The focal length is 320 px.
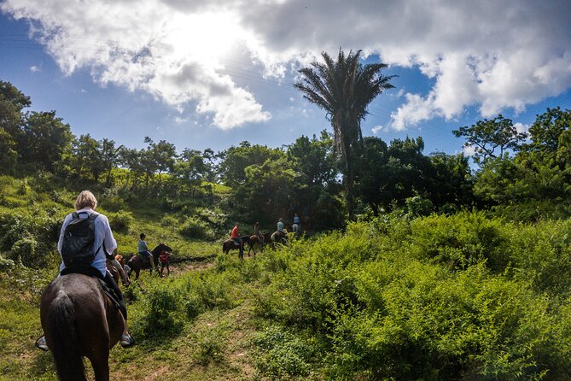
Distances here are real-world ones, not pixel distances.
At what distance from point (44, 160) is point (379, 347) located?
30824 mm

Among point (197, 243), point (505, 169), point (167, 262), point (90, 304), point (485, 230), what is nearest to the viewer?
point (90, 304)

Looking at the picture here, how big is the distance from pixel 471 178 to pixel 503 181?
4.96 m

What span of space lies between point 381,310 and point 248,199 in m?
21.4

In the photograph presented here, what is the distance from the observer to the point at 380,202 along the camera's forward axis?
2211 cm

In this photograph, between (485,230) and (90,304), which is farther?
(485,230)

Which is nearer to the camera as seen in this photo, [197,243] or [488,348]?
[488,348]

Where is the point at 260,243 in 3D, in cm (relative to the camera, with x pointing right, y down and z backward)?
(-144, 305, -1841)

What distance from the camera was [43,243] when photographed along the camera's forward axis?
12.2m

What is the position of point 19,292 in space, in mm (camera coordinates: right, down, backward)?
(-7736, 2963, -9211)

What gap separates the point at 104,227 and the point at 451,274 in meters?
6.00

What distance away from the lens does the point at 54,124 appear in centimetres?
2669

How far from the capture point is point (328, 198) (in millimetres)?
24469

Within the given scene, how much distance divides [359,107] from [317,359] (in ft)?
65.4

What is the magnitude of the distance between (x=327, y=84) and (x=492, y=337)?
2026cm

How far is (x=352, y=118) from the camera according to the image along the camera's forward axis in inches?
863

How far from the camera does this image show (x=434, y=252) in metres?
8.23

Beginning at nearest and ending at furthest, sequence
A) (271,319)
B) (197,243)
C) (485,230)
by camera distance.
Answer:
(271,319), (485,230), (197,243)

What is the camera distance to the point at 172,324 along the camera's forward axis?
690 cm

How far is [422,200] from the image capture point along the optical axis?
1566cm

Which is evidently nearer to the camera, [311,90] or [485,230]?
[485,230]

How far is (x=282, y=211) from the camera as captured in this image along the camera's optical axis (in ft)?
86.2

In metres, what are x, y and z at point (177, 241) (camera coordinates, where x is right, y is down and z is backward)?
(-6.75, 3.16, -19.73)
